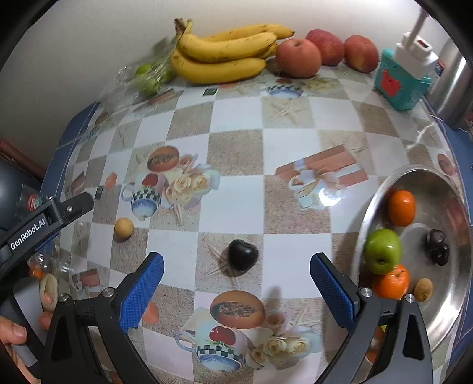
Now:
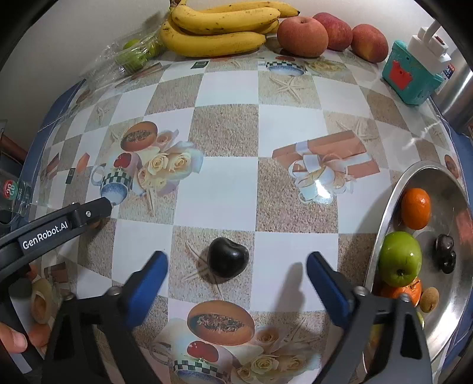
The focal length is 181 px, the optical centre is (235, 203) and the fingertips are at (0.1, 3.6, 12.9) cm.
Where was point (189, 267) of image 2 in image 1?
[212, 265]
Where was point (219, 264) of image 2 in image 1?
[236, 260]
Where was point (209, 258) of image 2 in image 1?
[228, 257]
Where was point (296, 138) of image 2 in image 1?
[294, 157]
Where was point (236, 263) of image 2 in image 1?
[248, 259]
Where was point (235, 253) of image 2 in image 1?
[248, 251]
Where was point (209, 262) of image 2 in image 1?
[228, 260]
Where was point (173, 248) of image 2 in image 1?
[198, 250]
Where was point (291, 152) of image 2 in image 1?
[291, 169]
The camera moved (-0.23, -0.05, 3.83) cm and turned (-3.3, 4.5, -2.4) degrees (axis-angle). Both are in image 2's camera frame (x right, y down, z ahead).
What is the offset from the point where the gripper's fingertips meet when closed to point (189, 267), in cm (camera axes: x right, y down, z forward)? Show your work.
Match in image 1: (212, 265)
Lens distortion: too large to triangulate
Depth ≈ 13.1 cm
Right of the camera ≈ -3.5 cm
Down from the camera ≈ 5.0 cm
From the fingertips = (right, down, depth) − fingertips = (-3.5, 5.0, 13.1) − (0.1, 3.6, 12.9) = (-3.6, 1.4, 0.2) cm
Between the fingers? maybe
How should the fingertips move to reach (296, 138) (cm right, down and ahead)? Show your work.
Match in image 1: (294, 157)
Lens distortion: small
With the camera's turn undone = (294, 157) rotated by (3.3, -4.5, 2.4) degrees = (281, 149)
Shift in x = 281 − 296 = -15 px
Pixels from centre = 281 − 235 = 46 px
Depth = (focal length × move right − pixels from centre × move ahead) / shift = (181 × (-0.23) − 46 × 3.83) / (-15) = (-41.63 − 176.18) / (-15) = -217.81 / (-15) = 14.5 cm
Right of the camera ≈ 5.3 cm
Down from the camera ≈ -5.6 cm
From the fingertips = (right, down, depth) − fingertips = (5.3, -5.6, 14.5) − (0.1, 3.6, 12.9) = (5.2, -9.2, 1.6) cm
Between the fingers? no
